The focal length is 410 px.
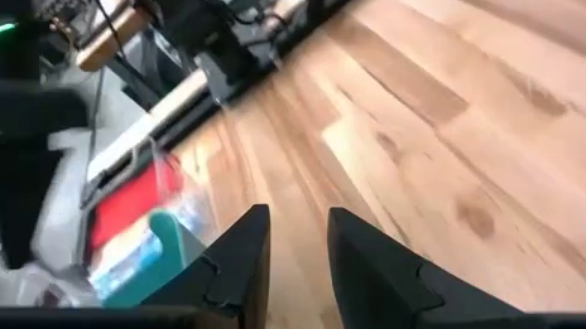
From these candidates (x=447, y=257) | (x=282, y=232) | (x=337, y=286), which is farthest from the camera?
(x=282, y=232)

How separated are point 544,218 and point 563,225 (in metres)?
0.012

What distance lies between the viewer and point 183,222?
53.5cm

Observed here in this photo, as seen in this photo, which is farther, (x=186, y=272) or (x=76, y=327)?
(x=186, y=272)

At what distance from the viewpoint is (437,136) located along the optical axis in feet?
1.309

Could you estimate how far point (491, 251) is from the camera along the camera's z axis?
31.2 cm

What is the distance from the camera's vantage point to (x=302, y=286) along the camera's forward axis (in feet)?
1.272

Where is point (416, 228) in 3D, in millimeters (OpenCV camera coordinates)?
(104, 55, 357)

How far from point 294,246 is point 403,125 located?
0.551 ft

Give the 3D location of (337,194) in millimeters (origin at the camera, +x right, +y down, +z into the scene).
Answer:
(45, 31, 428)

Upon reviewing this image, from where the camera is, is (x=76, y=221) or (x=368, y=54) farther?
(x=76, y=221)

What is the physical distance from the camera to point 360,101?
49.1 centimetres

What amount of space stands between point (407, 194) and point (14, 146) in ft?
1.017

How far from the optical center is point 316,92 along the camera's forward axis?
552mm

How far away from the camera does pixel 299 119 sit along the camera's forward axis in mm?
539

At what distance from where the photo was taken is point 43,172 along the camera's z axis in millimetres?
231

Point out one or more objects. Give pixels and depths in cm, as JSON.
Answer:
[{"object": "wood table", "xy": [489, 95], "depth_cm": 39.3}]

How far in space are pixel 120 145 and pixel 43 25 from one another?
0.609 meters
